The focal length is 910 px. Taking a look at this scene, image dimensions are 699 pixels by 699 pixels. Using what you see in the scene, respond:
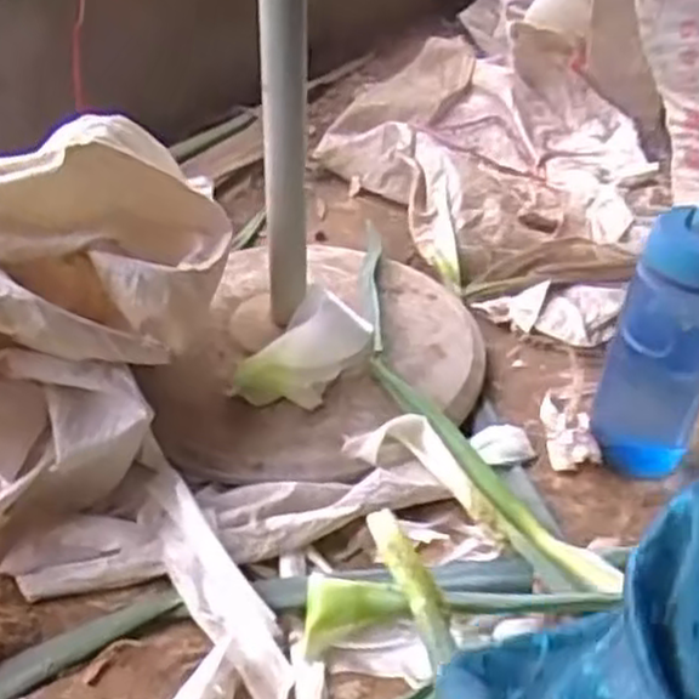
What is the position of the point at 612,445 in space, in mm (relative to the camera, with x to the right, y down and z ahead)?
(228, 85, 824)

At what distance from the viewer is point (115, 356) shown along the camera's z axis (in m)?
0.734

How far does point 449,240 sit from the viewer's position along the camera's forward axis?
43.25 inches

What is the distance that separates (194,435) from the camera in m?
0.816

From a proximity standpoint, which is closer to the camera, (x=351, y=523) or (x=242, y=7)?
(x=351, y=523)

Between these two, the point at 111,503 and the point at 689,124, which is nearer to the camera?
the point at 111,503

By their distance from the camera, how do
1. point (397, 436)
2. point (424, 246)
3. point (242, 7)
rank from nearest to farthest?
point (397, 436), point (424, 246), point (242, 7)

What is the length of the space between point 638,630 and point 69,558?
51.7 cm

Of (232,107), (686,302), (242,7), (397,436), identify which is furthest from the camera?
(232,107)

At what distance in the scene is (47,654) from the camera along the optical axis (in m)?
0.653

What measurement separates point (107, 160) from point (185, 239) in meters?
0.110

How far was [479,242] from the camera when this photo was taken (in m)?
1.091

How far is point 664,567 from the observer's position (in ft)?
1.135

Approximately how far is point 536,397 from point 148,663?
0.451m

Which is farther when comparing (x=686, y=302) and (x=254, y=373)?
(x=254, y=373)

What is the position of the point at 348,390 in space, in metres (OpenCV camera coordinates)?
(-0.003, 0.039, 0.857)

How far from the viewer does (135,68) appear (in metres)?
1.276

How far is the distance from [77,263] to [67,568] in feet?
0.914

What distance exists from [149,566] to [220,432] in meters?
0.145

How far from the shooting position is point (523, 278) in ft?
3.409

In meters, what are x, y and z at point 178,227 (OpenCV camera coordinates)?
(-0.156, -0.110, 0.810)

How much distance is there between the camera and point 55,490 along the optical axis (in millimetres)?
733

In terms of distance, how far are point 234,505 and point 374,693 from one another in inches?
7.51
